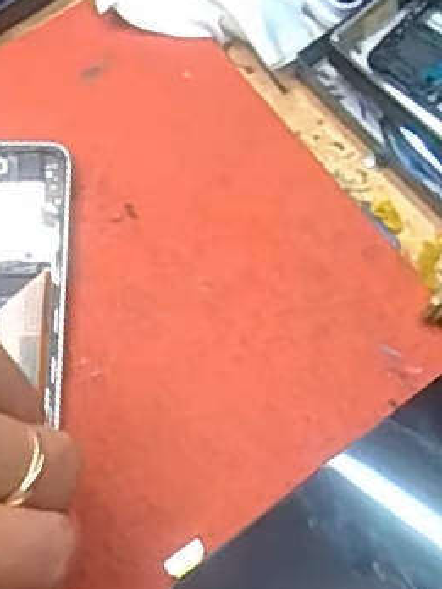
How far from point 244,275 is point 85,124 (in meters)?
0.081

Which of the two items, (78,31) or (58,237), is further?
(78,31)

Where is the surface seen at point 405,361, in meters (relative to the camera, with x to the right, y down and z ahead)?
(0.062, 0.022, 0.324)

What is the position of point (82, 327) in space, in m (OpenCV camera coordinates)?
(-0.046, 0.010, 0.323)

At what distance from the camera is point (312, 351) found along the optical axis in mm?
324

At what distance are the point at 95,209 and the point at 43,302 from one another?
40 millimetres

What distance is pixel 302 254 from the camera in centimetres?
33.6

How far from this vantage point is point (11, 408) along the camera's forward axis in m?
0.236

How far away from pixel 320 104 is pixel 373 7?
41 millimetres

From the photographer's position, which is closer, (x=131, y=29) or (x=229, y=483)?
(x=229, y=483)

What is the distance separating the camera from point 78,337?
322 millimetres

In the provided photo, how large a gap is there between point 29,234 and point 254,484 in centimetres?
11.2

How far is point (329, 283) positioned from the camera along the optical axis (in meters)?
0.332

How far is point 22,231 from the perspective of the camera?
329 millimetres

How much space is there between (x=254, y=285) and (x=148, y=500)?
0.078 meters

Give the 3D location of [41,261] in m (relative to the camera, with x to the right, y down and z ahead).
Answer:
(-0.060, -0.011, 0.325)

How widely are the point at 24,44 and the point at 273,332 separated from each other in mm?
146

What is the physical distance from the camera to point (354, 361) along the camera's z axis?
0.323 meters

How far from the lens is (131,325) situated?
1.068 ft

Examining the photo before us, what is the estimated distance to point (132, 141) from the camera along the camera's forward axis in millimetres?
347
